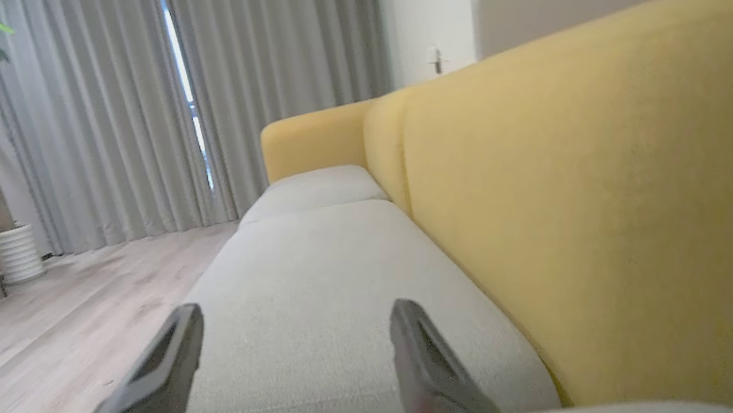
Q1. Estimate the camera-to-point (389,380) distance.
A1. Roughly 0.52 m

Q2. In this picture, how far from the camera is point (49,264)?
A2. Roughly 3.24 m

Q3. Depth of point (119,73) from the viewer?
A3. Roughly 3.37 m

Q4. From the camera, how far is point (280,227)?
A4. Roughly 1.30 m

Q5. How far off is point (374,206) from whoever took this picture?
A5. Roughly 1.41 m

